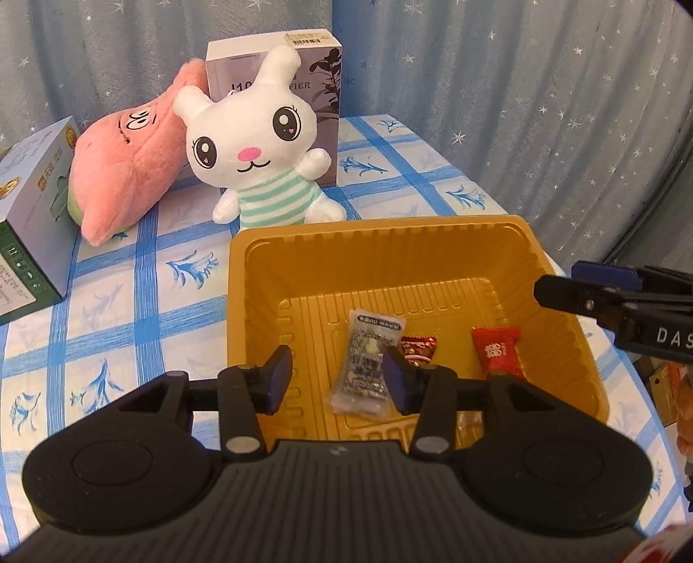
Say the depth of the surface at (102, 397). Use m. 0.216 m.
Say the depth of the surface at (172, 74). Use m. 0.430 m.
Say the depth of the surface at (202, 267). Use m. 0.310 m.
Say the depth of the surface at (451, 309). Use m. 0.293 m.
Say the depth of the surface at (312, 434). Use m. 0.220 m.
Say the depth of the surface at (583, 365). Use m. 0.198 m.
